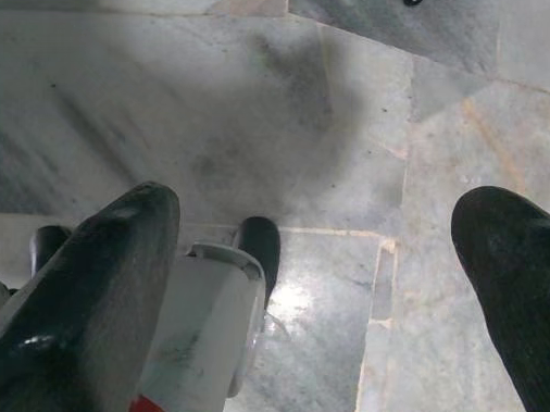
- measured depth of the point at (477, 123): 64.3cm
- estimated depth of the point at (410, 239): 64.3cm
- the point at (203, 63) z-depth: 64.8cm
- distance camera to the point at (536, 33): 63.8cm
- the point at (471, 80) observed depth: 64.2cm
